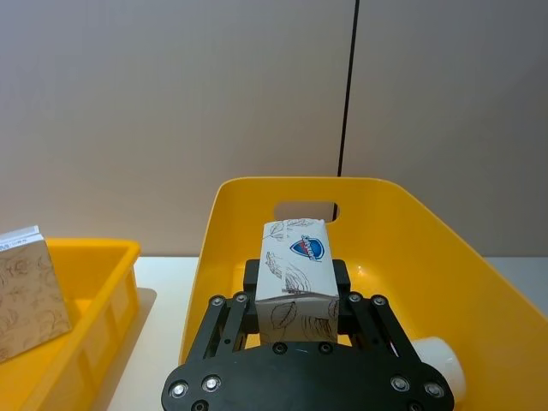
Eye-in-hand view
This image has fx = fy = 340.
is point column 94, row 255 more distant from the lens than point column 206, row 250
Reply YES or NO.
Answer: YES
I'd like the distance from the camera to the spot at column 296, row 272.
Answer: about 15.4 centimeters
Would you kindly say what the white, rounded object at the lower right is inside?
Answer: A yellow plastic bin
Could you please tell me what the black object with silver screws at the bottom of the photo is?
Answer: It is a robotic gripper.
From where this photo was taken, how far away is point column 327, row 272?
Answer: about 15.3 centimeters
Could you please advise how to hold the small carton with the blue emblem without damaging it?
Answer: Grip its sides gently, without crushing it
